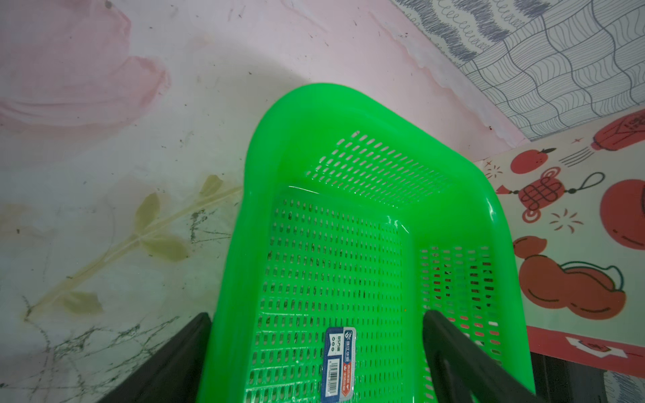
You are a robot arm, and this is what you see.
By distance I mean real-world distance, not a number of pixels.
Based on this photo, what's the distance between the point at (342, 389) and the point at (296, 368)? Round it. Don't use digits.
two inches

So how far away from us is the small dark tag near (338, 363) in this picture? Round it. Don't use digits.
eight inches

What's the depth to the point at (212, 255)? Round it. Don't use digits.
seven inches

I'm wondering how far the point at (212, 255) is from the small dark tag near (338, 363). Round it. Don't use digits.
five inches

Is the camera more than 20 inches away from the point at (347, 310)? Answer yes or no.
no

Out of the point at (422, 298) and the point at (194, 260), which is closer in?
the point at (194, 260)

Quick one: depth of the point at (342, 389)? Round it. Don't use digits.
eight inches

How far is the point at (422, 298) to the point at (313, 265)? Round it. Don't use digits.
six inches

